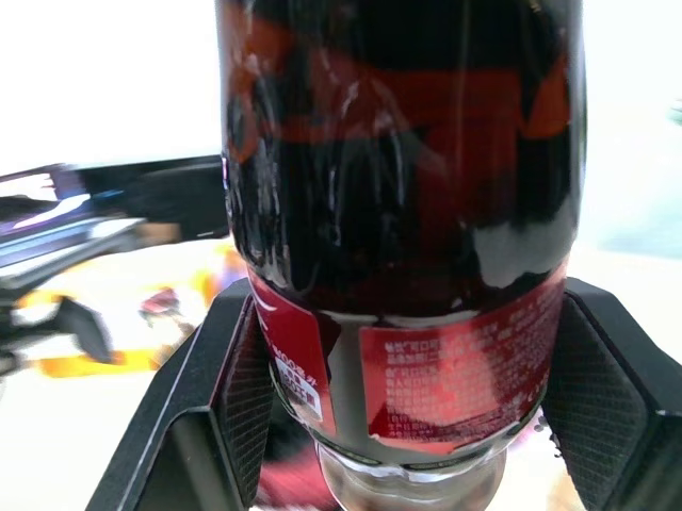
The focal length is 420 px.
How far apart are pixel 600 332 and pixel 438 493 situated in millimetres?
38

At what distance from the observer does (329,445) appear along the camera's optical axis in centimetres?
6.7

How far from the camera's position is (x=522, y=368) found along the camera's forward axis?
2.35 inches

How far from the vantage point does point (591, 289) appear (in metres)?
0.072

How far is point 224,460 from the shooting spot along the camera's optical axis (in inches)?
2.41

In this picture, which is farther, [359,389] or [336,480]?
[336,480]

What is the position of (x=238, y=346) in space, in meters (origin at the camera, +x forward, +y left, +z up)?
(0.064, 0.015, -0.014)

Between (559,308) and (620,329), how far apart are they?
1.0cm

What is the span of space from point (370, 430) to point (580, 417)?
0.035 metres

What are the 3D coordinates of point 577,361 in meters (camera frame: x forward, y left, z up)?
(0.067, -0.039, -0.017)

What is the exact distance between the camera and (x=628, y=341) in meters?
0.061

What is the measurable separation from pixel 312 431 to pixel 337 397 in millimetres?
13

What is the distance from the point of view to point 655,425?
2.08 inches

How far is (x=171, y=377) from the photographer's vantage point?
0.061m

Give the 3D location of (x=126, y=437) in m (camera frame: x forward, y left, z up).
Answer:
(0.056, 0.028, -0.024)

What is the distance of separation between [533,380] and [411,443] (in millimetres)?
21

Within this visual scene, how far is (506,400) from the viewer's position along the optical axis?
0.201ft

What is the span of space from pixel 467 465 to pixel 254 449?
3.5 centimetres

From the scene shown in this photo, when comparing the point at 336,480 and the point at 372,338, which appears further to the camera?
the point at 336,480

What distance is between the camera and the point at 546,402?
2.96 inches
